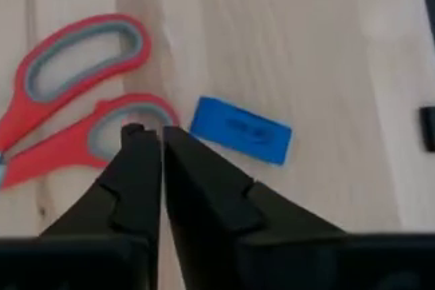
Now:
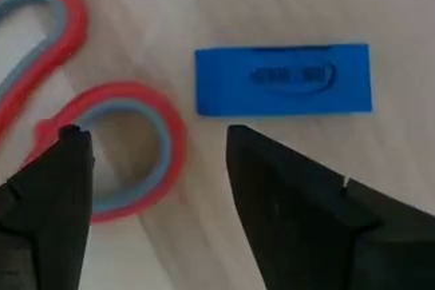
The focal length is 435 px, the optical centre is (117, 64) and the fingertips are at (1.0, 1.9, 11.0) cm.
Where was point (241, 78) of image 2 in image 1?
[221, 120]
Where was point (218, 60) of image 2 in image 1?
[212, 106]
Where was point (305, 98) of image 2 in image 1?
[250, 144]
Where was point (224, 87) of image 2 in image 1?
[210, 121]
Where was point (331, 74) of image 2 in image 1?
[268, 137]
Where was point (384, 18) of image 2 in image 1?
[305, 118]
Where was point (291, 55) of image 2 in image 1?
[252, 118]
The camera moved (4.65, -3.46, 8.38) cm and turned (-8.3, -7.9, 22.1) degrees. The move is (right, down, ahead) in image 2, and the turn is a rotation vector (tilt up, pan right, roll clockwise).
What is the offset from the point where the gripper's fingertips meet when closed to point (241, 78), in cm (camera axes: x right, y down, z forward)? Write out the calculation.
Match in image 1: (221, 120)
Lens distortion: small
Without the rotation = (221, 120) rotated by (8.3, 7.9, -22.1) degrees = (287, 2)
Disparity in y = 2 - 78 = -76 px
Pixels from centre = 2 - 64 = -62 px
Depth = (focal length × move down - pixels from centre × move ahead) / disparity = (435 × (-3.46) - (-62) × 8.38) / (-76) = (-1505.1 - (-519.56)) / (-76) = -985.54 / (-76) = 13.0 cm
Right of the camera = (x - centre x) × depth / focal length = (241 - 117) × 13.0 / 435 = 3.7 cm
Down from the camera = (y - centre y) × depth / focal length = (78 - 64) × 13.0 / 435 = 0.4 cm
Offset = (right, down, depth) - fingertips = (3.7, 0.4, 13.0) - (1.0, 1.9, 11.0) = (2.7, -1.5, 2.0) cm
If I closed now, would that point be between the fingertips? no
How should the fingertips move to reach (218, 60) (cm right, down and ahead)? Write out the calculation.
Match in image 1: (212, 106)
Lens distortion: small
Without the rotation = (212, 106) rotated by (8.3, 7.9, -22.1) degrees = (273, -8)
Disparity in y = -8 - 60 = -68 px
Pixels from centre = -8 - 64 = -72 px
Depth = (focal length × move down - pixels from centre × move ahead) / disparity = (435 × (-3.46) - (-72) × 8.38) / (-68) = (-1505.1 - (-603.36)) / (-68) = -901.74 / (-68) = 13.3 cm
Right of the camera = (x - centre x) × depth / focal length = (218 - 117) × 13.3 / 435 = 3.1 cm
Down from the camera = (y - centre y) × depth / focal length = (60 - 64) × 13.3 / 435 = -0.1 cm
Offset = (right, down, depth) - fingertips = (3.1, -0.1, 13.3) - (1.0, 1.9, 11.0) = (2.1, -2.0, 2.3) cm
If I closed now, would that point be between the fingertips? no
